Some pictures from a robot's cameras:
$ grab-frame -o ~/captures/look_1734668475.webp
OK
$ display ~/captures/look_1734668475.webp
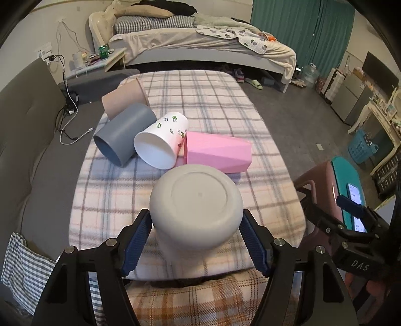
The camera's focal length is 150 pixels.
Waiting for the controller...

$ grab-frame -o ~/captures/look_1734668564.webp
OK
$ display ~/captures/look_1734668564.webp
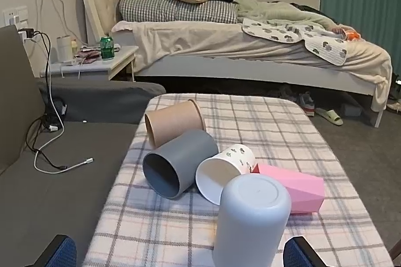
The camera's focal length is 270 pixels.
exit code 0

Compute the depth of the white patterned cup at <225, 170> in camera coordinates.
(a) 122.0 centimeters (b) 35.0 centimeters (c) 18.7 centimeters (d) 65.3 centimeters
b
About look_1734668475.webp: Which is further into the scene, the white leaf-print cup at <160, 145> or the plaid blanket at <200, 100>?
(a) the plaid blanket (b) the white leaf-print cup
a
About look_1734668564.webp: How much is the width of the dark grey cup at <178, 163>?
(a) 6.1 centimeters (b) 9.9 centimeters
a
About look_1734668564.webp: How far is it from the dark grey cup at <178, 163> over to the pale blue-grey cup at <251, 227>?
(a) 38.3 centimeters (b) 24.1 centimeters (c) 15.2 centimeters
c
